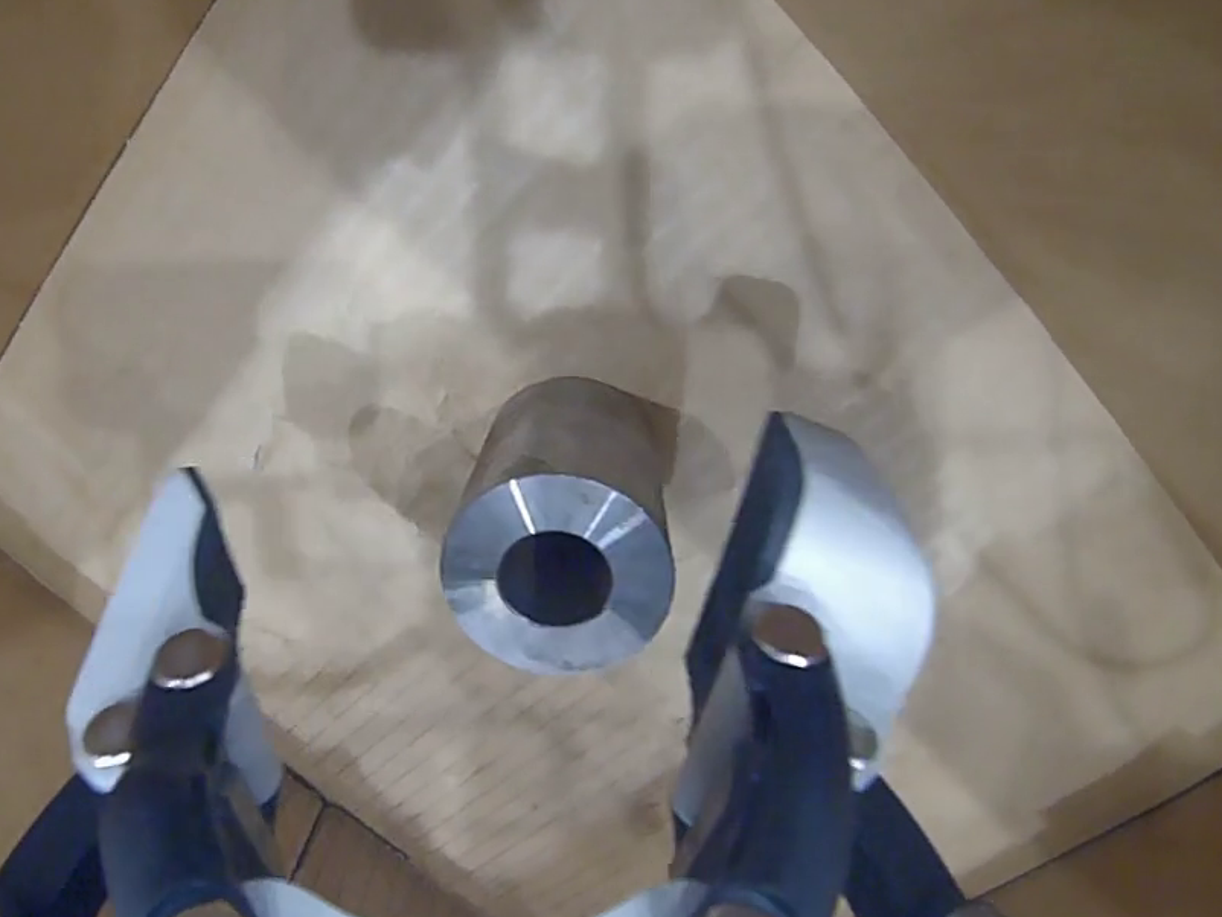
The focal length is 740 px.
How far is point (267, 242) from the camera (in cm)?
15.6
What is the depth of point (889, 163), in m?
0.134
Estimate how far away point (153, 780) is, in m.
0.074
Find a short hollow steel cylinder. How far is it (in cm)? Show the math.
Location: (558, 558)
Opposite edges: (450, 524), (665, 524)
Span in the image = 665 - 450 = 215 px
Physical span ≈ 3.4 cm
Distance = focal length · physical span / span in the image = 740 · 3.4 / 215 = 11.7 cm
